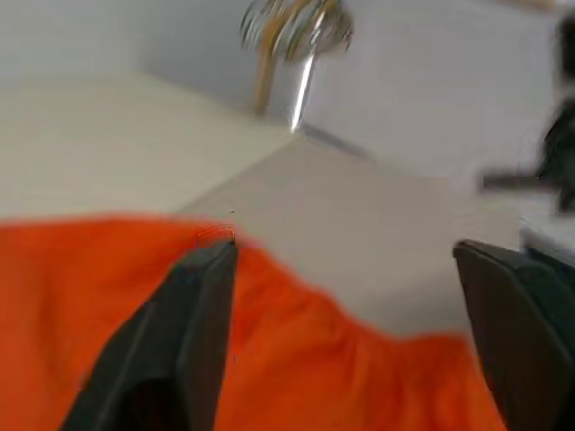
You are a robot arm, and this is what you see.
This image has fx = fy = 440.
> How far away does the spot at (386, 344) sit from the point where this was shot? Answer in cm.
In this image, the depth of the spot at (386, 344) is roughly 32.0 cm.
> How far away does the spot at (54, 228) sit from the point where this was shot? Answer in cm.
In this image, the depth of the spot at (54, 228) is roughly 34.9 cm.
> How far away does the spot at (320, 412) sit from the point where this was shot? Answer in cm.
In this image, the depth of the spot at (320, 412) is roughly 24.9 cm.
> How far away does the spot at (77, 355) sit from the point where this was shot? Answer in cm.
In this image, the depth of the spot at (77, 355) is roughly 25.1 cm.
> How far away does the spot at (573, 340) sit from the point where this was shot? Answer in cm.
In this image, the depth of the spot at (573, 340) is roughly 6.1 cm.
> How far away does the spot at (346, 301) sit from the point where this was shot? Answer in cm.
In this image, the depth of the spot at (346, 301) is roughly 36.4 cm.
